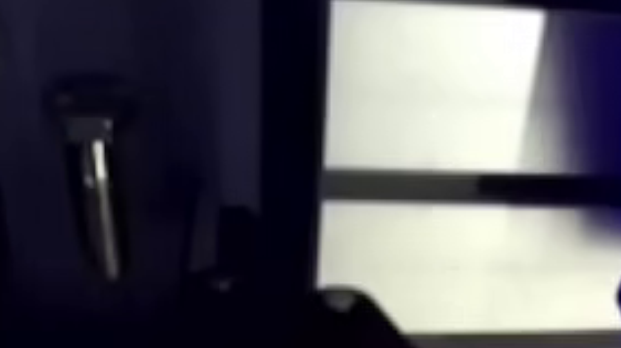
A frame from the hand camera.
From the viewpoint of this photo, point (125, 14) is 0.167 meters away.
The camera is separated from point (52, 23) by 0.166 meters.
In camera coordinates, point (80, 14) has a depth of 0.166 meters.
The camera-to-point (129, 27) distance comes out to 0.168 meters.
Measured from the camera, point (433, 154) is 0.193 meters away.
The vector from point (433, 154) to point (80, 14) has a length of 0.084 meters.
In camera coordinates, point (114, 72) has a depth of 0.173 meters.
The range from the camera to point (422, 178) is 0.205 meters.
